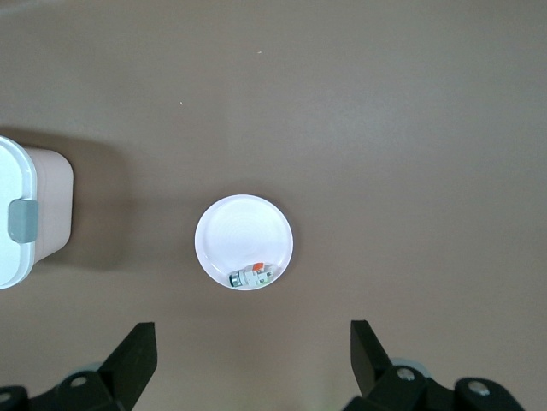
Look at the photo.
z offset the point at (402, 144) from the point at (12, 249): 9.7 centimeters
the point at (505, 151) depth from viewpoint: 58.8 centimeters
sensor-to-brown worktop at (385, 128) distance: 59.2 centimeters
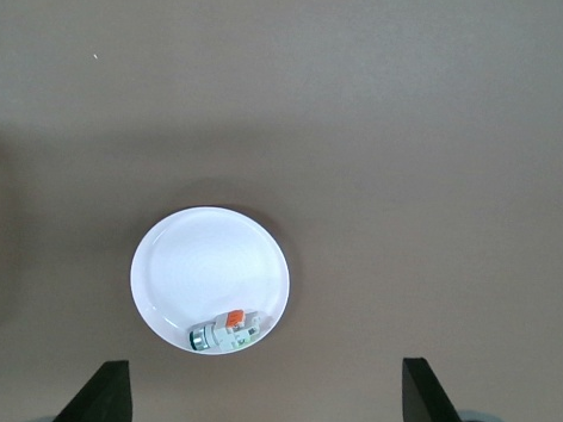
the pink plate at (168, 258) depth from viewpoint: 54.9 centimeters
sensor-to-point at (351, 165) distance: 52.0 centimeters
